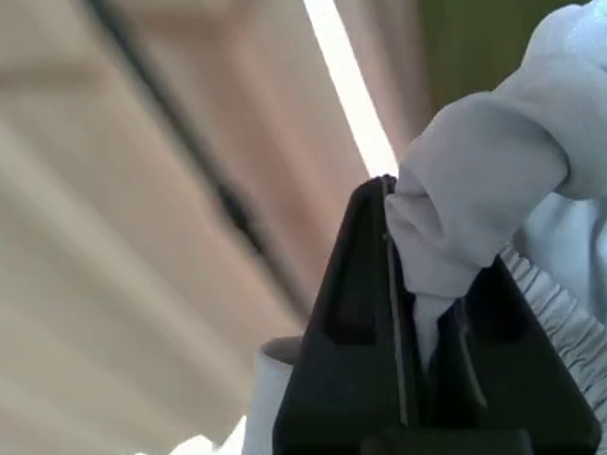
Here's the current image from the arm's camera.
### For the spot at pixel (197,254) and the spot at pixel (17,175), how much farther from the camera is the first?
19.6 cm

### i need the depth for the spot at pixel (2,92)
53.5 cm

### Could you estimate how far the spot at pixel (8,113) is from the camera?
55.3 cm

